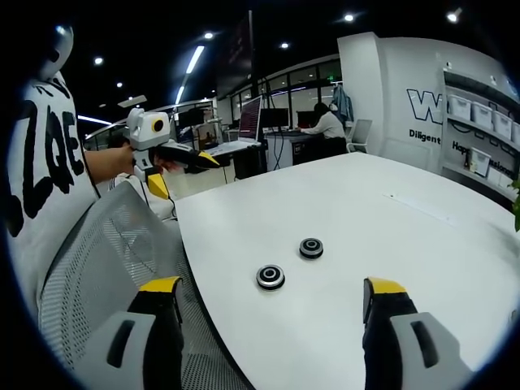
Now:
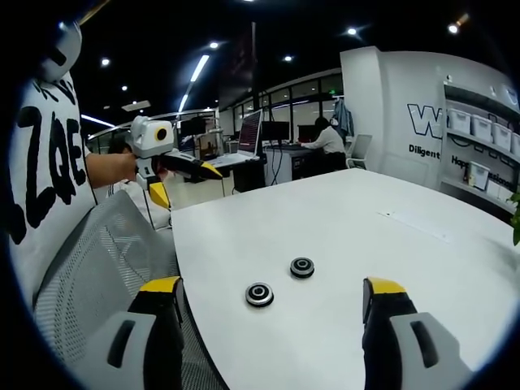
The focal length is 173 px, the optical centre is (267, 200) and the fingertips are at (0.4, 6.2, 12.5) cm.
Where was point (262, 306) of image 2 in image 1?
[274, 288]
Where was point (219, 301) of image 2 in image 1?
[230, 286]
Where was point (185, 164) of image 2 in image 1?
[182, 154]
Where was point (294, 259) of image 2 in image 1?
[303, 240]
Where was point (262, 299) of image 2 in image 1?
[273, 281]
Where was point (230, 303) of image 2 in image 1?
[241, 287]
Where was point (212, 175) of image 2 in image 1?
[210, 163]
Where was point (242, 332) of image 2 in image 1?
[255, 316]
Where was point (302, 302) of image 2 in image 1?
[313, 283]
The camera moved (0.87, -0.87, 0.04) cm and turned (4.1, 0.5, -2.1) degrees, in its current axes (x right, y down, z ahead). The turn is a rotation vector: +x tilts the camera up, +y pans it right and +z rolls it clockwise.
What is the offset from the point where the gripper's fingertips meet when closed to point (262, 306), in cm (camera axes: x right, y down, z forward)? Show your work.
In image 1: (274, 288)
Lens distortion: too large to triangulate
Estimated depth ≈ 22.1 cm
Right of the camera ≈ -0.7 cm
Down from the camera ≈ 15.6 cm
From the fingertips = (right, down, depth) - fingertips = (-0.7, 15.6, 22.1) - (0.4, 6.2, 12.5) = (-1.1, 9.4, 9.6) cm
Between the fingers? no
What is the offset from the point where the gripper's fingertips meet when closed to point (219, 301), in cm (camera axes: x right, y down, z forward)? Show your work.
In image 1: (230, 286)
Lens distortion: too large to triangulate
Estimated depth ≈ 23.3 cm
Right of the camera ≈ -7.6 cm
Down from the camera ≈ 16.0 cm
From the fingertips = (right, down, depth) - fingertips = (-7.6, 16.0, 23.3) - (0.4, 6.2, 12.5) = (-8.0, 9.8, 10.8) cm
Between the fingers? no
